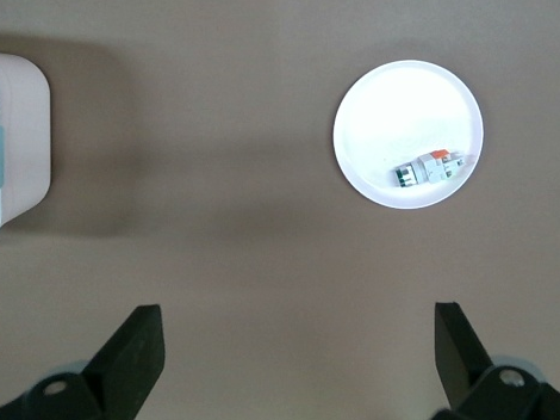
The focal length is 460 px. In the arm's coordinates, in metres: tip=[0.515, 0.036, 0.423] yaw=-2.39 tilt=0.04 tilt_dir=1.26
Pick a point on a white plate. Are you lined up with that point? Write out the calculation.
White plate: pixel (409, 99)
Spot straight below the gripper: (330, 143)
Gap right in the picture ≈ 0.099 m
Gap up in the picture ≈ 0.055 m
Picture right, in the arm's axes = (cos(yaw), sin(yaw)) = (cos(-2.39), sin(-2.39)) = (-0.731, -0.683)
Picture up, in the arm's axes = (-sin(yaw), cos(yaw)) = (0.683, -0.731)
Move = gap right × picture right + gap up × picture up = 0.099 × (-0.731, -0.683) + 0.055 × (0.683, -0.731) = (-0.035, -0.108) m
Target = tip + move = (0.515, 0.036) + (-0.035, -0.108) = (0.480, -0.072) m
Length of the move = √((-0.035)² + (-0.108)²) = 0.114 m
Lined up (within 0.02 m)? 0.114 ≥ 0.02, so no
